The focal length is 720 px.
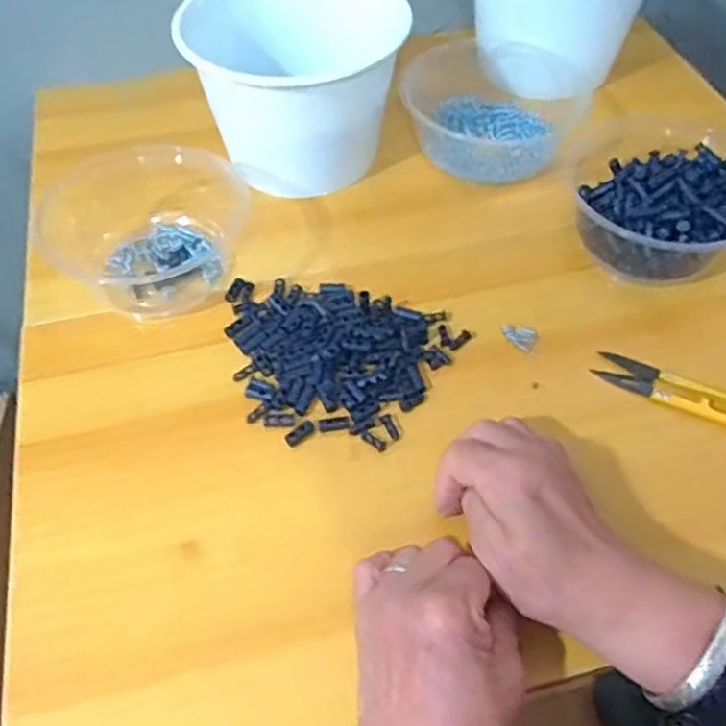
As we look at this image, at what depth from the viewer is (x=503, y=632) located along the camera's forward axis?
326mm

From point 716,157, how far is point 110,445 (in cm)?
42.6

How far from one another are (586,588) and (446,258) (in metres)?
0.258

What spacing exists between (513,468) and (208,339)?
0.728 feet

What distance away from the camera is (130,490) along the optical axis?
39.4cm

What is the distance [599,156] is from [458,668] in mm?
387

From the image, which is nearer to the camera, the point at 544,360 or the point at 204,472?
the point at 204,472

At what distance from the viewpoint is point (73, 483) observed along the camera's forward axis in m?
0.392

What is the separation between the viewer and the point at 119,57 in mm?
638

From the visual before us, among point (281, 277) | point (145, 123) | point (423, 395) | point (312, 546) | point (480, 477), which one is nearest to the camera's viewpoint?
point (480, 477)

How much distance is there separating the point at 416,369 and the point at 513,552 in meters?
0.149

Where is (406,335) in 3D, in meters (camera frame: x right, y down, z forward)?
(0.027, -0.017, 0.455)

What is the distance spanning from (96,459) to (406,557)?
184 mm

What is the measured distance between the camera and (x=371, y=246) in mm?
509

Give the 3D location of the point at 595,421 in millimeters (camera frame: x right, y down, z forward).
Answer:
(136, 34, 425)

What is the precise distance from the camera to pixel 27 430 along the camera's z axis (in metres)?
0.418

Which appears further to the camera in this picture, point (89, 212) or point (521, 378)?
point (89, 212)

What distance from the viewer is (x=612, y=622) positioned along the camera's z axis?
0.312m

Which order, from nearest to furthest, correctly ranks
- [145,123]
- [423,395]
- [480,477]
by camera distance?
1. [480,477]
2. [423,395]
3. [145,123]

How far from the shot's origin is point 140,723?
333 mm

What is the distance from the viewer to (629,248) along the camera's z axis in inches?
18.40

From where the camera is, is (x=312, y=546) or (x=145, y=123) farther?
(x=145, y=123)

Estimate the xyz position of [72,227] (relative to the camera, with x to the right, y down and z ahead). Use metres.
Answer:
(-0.214, -0.100, 0.528)
